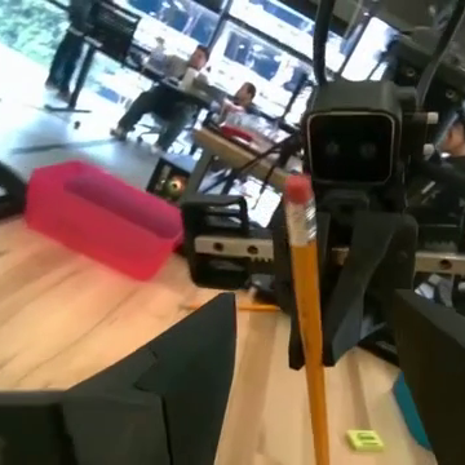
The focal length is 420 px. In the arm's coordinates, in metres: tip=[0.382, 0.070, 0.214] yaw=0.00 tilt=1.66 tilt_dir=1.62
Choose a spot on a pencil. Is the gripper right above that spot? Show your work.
Pencil: pixel (306, 318)
Where the gripper would land: below the image
Error right in the image ≈ 0.006 m
Error up in the image ≈ 0.021 m
Image right, in the arm's axes = (cos(yaw), sin(yaw)) = (cos(0.00), sin(0.00)) = (1.000, 0.000)
Image up, in the arm's axes = (-sin(yaw), cos(yaw)) = (0.000, 1.000)
Move = error right · image right + error up · image up = 0.006 · (1.000, 0.000) + 0.021 · (0.000, 1.000) = (0.006, 0.021) m
Goal = tip + move = (0.382, 0.070) + (0.006, 0.021) = (0.388, 0.091) m
Length of the move = √(0.006² + 0.021²) = 0.022 m
Lined up (within 0.02 m)? 0.022 ≥ 0.02, so no
